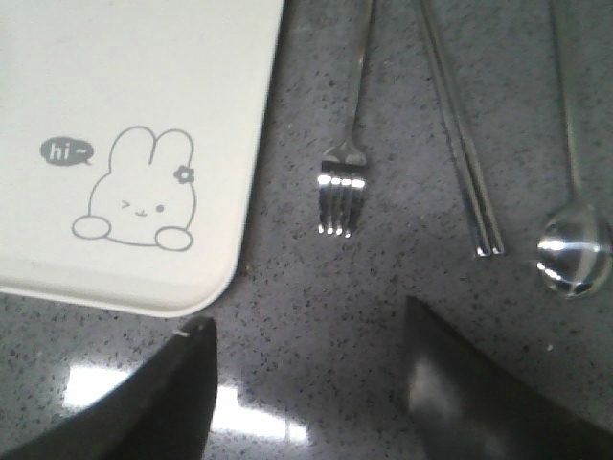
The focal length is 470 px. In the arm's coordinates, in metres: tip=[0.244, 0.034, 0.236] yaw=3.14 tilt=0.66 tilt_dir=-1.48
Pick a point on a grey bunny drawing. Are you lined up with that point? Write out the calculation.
Grey bunny drawing: pixel (140, 191)
Where the gripper would land, going straight down: (333, 356)
Offset right in the image ≈ -0.104 m
Offset up in the image ≈ 0.091 m
Image right, in the arm's axes = (cos(yaw), sin(yaw)) = (cos(3.14), sin(3.14)) = (-1.000, 0.002)
Image up, in the arm's axes = (-sin(yaw), cos(yaw)) = (-0.002, -1.000)
Move = offset right × image right + offset up × image up = -0.104 × (-1.000, 0.002) + 0.091 × (-0.002, -1.000) = (0.104, -0.091) m
Goal = tip + move = (0.244, 0.034) + (0.104, -0.091) = (0.348, -0.057) m
Length of the move = √(0.104² + (-0.091)²) = 0.138 m
Lined up (within 0.02 m)? 0.138 ≥ 0.02, so no
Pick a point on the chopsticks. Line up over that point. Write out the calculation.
Chopsticks: pixel (468, 173)
Where the gripper would land, going straight down: (333, 356)
Offset right in the image ≈ 0.077 m
Offset up in the image ≈ 0.093 m
Image right, in the arm's axes = (cos(yaw), sin(yaw)) = (cos(3.14), sin(3.14)) = (-1.000, 0.002)
Image up, in the arm's axes = (-sin(yaw), cos(yaw)) = (-0.002, -1.000)
Move = offset right × image right + offset up × image up = 0.077 × (-1.000, 0.002) + 0.093 × (-0.002, -1.000) = (-0.077, -0.093) m
Goal = tip + move = (0.244, 0.034) + (-0.077, -0.093) = (0.167, -0.059) m
Length of the move = √((-0.077)² + (-0.093)²) = 0.121 m
Already lined up (within 0.02 m)? 0.121 ≥ 0.02, so no
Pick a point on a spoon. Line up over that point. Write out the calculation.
Spoon: pixel (574, 250)
Where the gripper would land, going straight down: (333, 356)
Offset right in the image ≈ 0.125 m
Offset up in the image ≈ 0.049 m
Image right, in the arm's axes = (cos(yaw), sin(yaw)) = (cos(3.14), sin(3.14)) = (-1.000, 0.002)
Image up, in the arm's axes = (-sin(yaw), cos(yaw)) = (-0.002, -1.000)
Move = offset right × image right + offset up × image up = 0.125 × (-1.000, 0.002) + 0.049 × (-0.002, -1.000) = (-0.125, -0.049) m
Goal = tip + move = (0.244, 0.034) + (-0.125, -0.049) = (0.119, -0.015) m
Length of the move = √((-0.125)² + (-0.049)²) = 0.134 m
Already lined up (within 0.02 m)? 0.134 ≥ 0.02, so no
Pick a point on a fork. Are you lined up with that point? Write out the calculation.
Fork: pixel (344, 183)
Where the gripper would land, going straight down: (333, 356)
Offset right in the image ≈ 0.010 m
Offset up in the image ≈ 0.091 m
Image right, in the arm's axes = (cos(yaw), sin(yaw)) = (cos(3.14), sin(3.14)) = (-1.000, 0.002)
Image up, in the arm's axes = (-sin(yaw), cos(yaw)) = (-0.002, -1.000)
Move = offset right × image right + offset up × image up = 0.010 × (-1.000, 0.002) + 0.091 × (-0.002, -1.000) = (-0.010, -0.091) m
Goal = tip + move = (0.244, 0.034) + (-0.010, -0.091) = (0.234, -0.057) m
Length of the move = √((-0.010)² + (-0.091)²) = 0.092 m
Lined up (within 0.02 m)? 0.092 ≥ 0.02, so no
